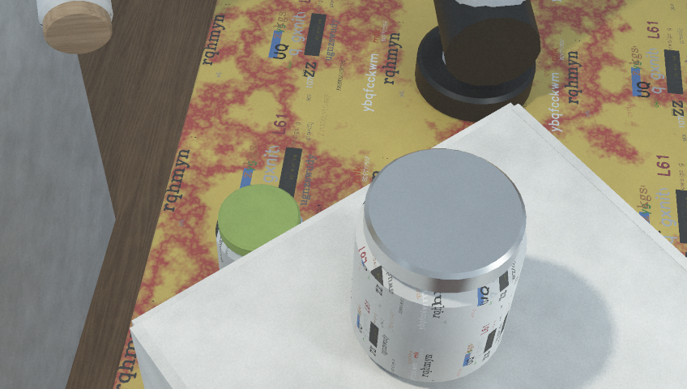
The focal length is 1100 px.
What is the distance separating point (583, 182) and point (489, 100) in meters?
0.470

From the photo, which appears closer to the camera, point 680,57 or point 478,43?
point 478,43

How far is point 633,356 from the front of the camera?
0.565m

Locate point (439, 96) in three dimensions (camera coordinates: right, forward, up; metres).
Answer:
(0.096, 1.106, 0.099)

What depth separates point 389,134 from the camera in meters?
1.107

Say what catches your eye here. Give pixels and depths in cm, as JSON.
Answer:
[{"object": "jar", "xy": [436, 263], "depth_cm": 47.9}]

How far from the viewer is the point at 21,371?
1.596 metres

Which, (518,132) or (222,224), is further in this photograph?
(222,224)

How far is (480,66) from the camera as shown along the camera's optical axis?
1.064 meters

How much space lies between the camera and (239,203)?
917 millimetres

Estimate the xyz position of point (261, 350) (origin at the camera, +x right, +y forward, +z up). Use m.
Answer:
(-0.042, 0.560, -0.079)

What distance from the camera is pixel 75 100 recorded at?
171.4 cm

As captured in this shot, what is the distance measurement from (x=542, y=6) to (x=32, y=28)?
690mm

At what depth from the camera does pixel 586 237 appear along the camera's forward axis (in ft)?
1.997

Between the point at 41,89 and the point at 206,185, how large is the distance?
1.919ft

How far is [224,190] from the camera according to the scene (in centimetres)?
105.8

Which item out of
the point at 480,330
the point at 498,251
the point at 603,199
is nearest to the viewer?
the point at 498,251

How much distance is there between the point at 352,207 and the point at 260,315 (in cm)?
8.6
